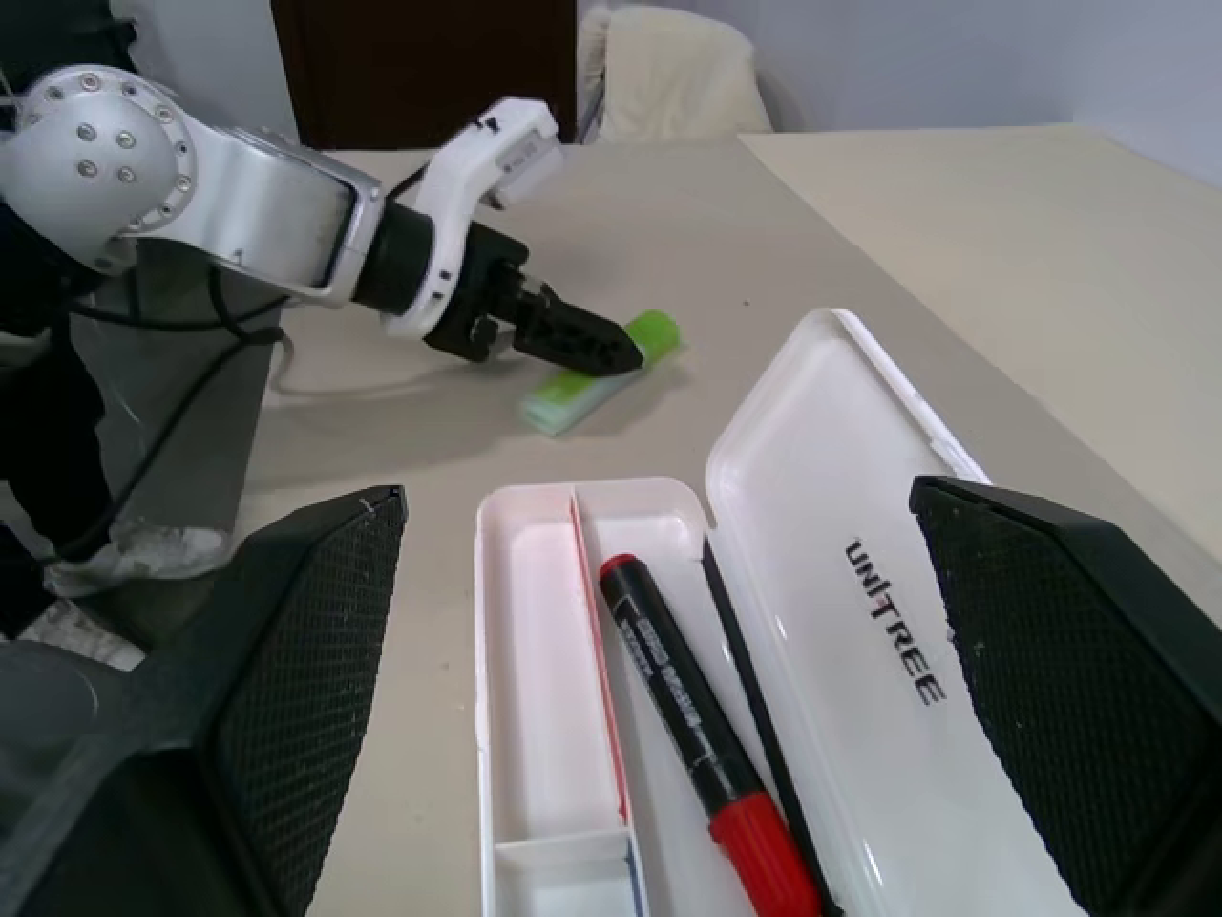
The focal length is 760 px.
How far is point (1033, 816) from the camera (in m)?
0.07
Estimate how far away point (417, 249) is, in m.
0.30
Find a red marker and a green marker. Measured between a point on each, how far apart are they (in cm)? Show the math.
Red marker: pixel (749, 830), depth ≈ 19.3 cm
Green marker: pixel (569, 392), depth ≈ 36.1 cm
Offset in the image plane ≈ 13.8 cm
Depth offset = 36.1 - 19.3 = 16.8 cm
Straight-line distance = √(offset in the image plane² + depth offset²) = √(13.8² + 16.8²) = 21.7 cm
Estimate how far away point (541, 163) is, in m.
0.34
